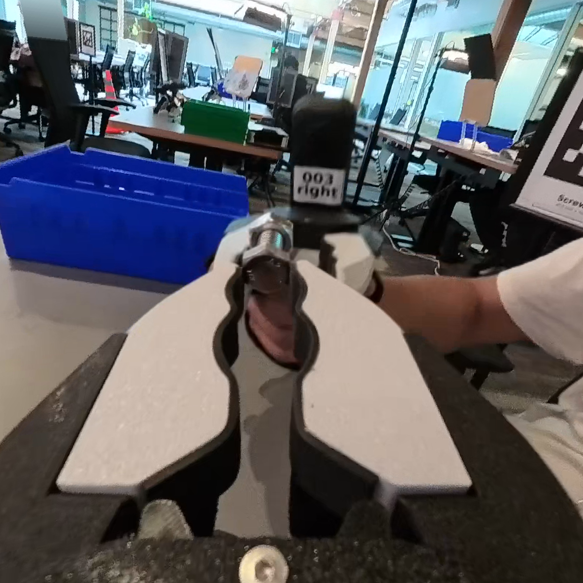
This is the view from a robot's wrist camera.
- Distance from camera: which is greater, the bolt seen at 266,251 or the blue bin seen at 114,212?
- The blue bin.
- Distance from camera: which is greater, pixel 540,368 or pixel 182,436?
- Pixel 540,368.
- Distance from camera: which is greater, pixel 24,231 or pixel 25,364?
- Pixel 24,231.
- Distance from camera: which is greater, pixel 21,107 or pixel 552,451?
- Pixel 21,107.
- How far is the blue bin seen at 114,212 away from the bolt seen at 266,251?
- 363 millimeters.
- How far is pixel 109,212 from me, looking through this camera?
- 431 millimeters.
